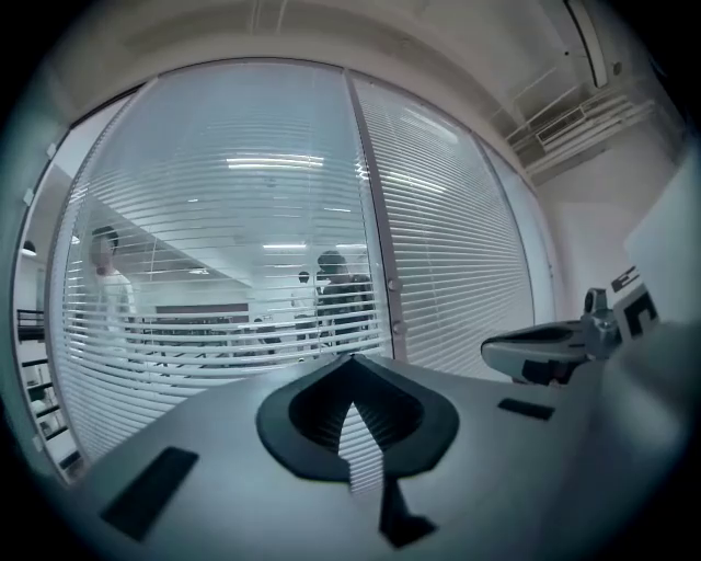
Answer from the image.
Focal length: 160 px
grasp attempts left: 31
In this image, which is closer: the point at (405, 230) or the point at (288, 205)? the point at (288, 205)
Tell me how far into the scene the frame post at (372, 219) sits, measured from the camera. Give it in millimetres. 394 millimeters
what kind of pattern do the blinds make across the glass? thin horizontal stripes
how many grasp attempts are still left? 31 grasp attempts
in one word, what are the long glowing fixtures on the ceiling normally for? lighting
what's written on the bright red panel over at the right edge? the panel's white, not red, with dark letter-like markings
